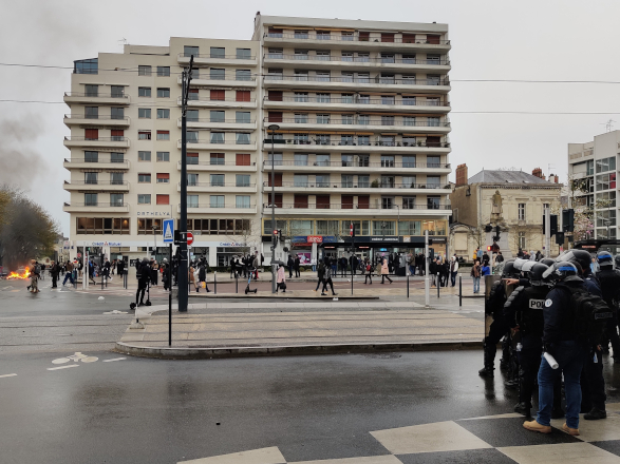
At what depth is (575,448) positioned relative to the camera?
5.11 m

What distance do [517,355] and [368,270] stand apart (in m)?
24.9

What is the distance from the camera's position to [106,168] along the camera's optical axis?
6115 cm

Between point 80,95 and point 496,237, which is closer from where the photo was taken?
point 496,237

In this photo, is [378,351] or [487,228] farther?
[487,228]

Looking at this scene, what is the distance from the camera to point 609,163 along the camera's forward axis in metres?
75.0

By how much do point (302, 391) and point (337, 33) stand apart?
208ft

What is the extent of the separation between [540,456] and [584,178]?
7959 centimetres

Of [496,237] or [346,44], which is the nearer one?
[496,237]

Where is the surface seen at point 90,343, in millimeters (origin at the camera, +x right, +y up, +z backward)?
(-4234, -2148, -10935)

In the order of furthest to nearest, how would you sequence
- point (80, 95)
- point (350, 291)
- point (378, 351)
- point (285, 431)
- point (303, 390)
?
point (80, 95), point (350, 291), point (378, 351), point (303, 390), point (285, 431)

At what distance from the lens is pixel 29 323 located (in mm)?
13964

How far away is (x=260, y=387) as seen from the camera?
725cm

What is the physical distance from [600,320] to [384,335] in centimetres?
648

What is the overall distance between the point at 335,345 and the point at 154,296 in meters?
14.9

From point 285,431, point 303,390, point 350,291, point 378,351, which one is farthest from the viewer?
point 350,291

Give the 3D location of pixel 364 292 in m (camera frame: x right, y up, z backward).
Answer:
(2.32, -2.57, -24.68)

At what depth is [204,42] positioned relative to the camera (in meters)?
62.9

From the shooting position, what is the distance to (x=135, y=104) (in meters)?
62.0

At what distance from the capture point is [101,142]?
2403 inches

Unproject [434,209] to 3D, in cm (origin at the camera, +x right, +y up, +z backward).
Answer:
(1395, 255, -6579)

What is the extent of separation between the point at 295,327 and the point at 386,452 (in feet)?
25.1

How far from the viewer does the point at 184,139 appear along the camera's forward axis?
16.0 m
